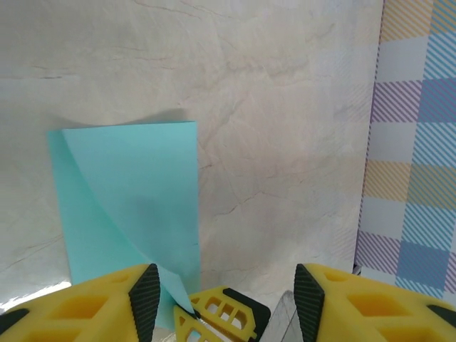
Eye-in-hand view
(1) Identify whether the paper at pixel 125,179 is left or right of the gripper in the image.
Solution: left
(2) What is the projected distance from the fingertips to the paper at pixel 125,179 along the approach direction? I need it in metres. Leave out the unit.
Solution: 0.086
